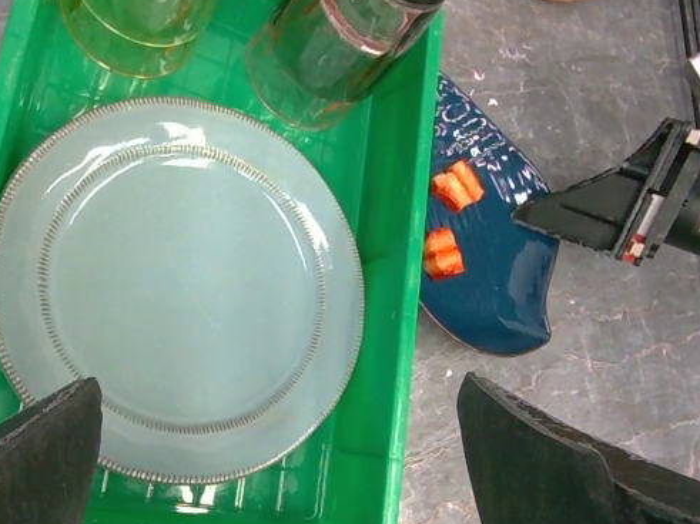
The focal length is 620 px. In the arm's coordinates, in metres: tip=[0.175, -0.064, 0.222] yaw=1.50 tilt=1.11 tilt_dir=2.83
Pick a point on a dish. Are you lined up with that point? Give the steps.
Dish: at (171, 276)
Spot straight below the gripper: (127, 412)
Gap right in the image ≈ 0.023 m
Gap up in the image ≈ 0.078 m
Image right, in the arm's axes = (cos(yaw), sin(yaw)) = (cos(1.50), sin(1.50)) = (0.071, 0.997)
Image up, in the arm's axes = (-sin(yaw), cos(yaw)) = (-0.997, 0.071)
Move = gap right · image right + gap up · image up = 0.023 · (0.071, 0.997) + 0.078 · (-0.997, 0.071) = (-0.076, 0.028) m
Target = tip + move = (0.175, -0.064) + (-0.076, 0.028) = (0.099, -0.036) m
Length of the move = √((-0.076)² + 0.028²) = 0.081 m
Lined up (within 0.02 m)? 0.081 ≥ 0.02, so no
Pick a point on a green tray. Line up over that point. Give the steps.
Green tray: at (302, 516)
Spot straight below the gripper: (127, 412)
Gap right in the image ≈ 0.111 m
Gap up in the image ≈ -0.062 m
Image right, in the arm's axes = (cos(yaw), sin(yaw)) = (cos(1.50), sin(1.50)) = (0.071, 0.997)
Image up, in the arm's axes = (-sin(yaw), cos(yaw)) = (-0.997, 0.071)
Move = gap right · image right + gap up · image up = 0.111 · (0.071, 0.997) + (-0.062) · (-0.997, 0.071) = (0.070, 0.106) m
Target = tip + move = (0.175, -0.064) + (0.070, 0.106) = (0.245, 0.042) m
Length of the move = √(0.070² + 0.106²) = 0.127 m
Lined up before the move (within 0.02 m)? 0.127 ≥ 0.02, so no
